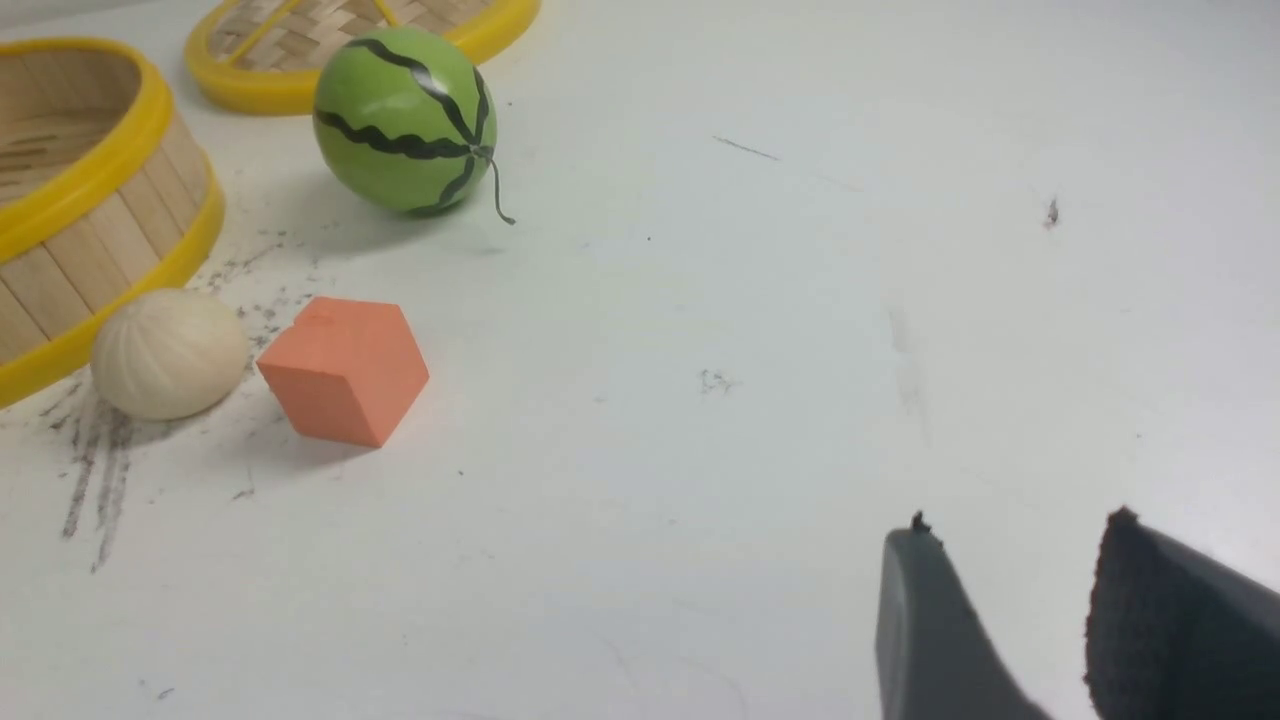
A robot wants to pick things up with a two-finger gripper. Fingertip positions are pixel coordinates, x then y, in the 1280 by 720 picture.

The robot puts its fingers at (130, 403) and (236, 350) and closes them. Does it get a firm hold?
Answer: No

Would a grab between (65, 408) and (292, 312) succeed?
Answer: Yes

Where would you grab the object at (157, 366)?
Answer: [[79, 428], [282, 328]]

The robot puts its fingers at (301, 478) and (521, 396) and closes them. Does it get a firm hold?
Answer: No

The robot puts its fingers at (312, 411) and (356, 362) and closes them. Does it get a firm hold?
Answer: No

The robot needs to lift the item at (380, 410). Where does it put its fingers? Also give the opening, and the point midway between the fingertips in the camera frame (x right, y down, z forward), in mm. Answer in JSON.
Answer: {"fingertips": [[250, 419], [458, 347]], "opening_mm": 76, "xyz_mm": [-109, 2, 327]}

